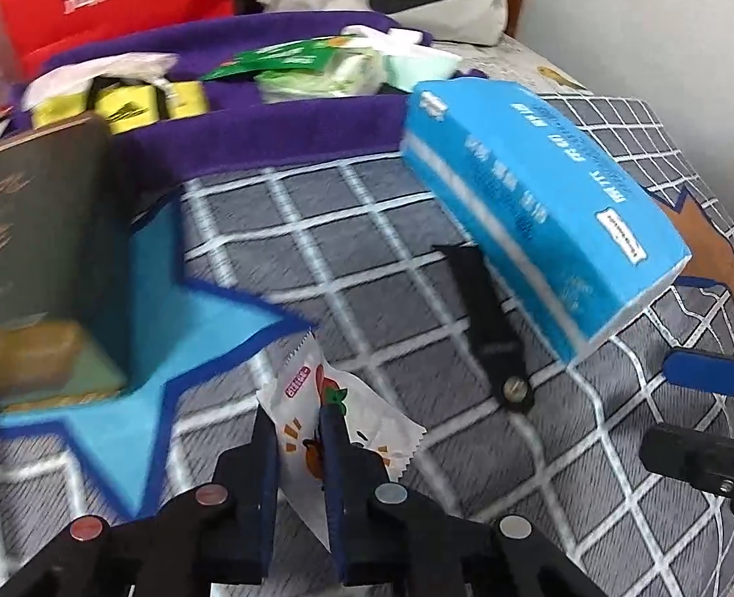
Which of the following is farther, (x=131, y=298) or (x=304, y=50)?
(x=304, y=50)

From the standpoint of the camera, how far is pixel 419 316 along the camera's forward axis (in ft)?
0.584

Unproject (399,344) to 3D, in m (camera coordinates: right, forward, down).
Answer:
(0.014, 0.168, 0.019)

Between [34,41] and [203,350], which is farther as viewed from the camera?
[34,41]

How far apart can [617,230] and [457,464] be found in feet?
0.378

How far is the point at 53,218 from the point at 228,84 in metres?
0.212

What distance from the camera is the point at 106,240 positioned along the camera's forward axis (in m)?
0.131

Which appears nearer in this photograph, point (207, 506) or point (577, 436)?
point (207, 506)

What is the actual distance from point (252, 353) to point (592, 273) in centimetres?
13.7

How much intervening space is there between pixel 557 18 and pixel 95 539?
2.638 ft

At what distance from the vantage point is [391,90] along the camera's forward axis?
25.2 centimetres

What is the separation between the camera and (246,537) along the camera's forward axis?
6.5 cm

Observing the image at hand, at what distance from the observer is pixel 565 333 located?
0.165 metres

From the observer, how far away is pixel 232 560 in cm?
6.0

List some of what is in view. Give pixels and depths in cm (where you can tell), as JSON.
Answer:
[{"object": "white snack packet", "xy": [357, 436]}, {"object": "dark box", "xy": [27, 250], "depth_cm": 9.6}, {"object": "pack", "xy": [542, 211], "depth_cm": 15.5}, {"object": "purple felt organizer", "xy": [238, 118], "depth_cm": 19.0}]

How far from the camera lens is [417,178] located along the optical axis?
23.5cm

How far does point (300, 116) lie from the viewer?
0.665 feet

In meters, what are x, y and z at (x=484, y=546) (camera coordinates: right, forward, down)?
(0.025, 0.067, 0.047)
